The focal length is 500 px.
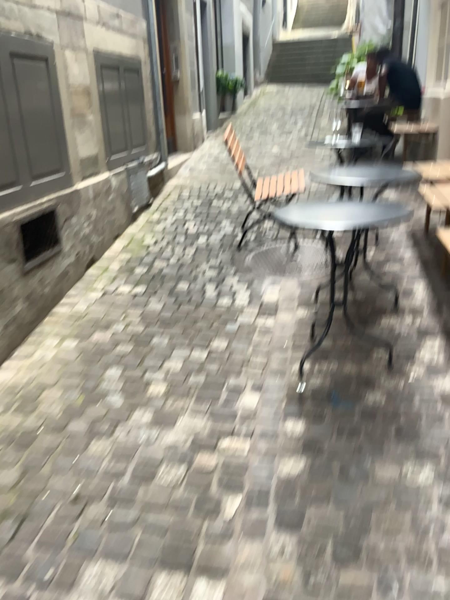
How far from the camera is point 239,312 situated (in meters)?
3.09

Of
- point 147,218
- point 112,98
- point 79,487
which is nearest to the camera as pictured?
point 79,487

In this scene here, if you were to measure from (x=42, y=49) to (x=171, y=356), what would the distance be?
1911 millimetres

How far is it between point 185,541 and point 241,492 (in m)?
0.28

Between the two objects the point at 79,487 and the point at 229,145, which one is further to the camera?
the point at 229,145

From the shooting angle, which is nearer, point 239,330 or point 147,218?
point 239,330

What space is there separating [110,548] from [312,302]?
1.97 m

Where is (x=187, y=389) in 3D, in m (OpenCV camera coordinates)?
(-0.17, 0.46, 2.40)

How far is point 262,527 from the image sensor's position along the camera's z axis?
5.57 ft

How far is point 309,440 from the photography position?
2045mm

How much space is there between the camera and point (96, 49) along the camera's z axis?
367cm

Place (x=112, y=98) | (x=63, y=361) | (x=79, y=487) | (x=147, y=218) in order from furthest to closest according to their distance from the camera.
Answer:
1. (x=147, y=218)
2. (x=112, y=98)
3. (x=63, y=361)
4. (x=79, y=487)

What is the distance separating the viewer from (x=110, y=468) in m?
1.93

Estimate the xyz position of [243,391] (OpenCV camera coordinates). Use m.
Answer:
(0.09, 0.46, 2.38)

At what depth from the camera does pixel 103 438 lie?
6.86 feet

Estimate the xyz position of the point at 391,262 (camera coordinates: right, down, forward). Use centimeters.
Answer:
(118, -22, 355)

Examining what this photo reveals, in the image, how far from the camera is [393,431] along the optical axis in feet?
6.66

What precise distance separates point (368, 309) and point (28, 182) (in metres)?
2.07

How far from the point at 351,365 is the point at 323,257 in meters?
1.57

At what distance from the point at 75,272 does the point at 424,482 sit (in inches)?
97.6

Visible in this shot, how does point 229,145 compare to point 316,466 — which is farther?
point 229,145

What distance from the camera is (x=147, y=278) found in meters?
3.51

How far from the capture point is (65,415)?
2217 millimetres
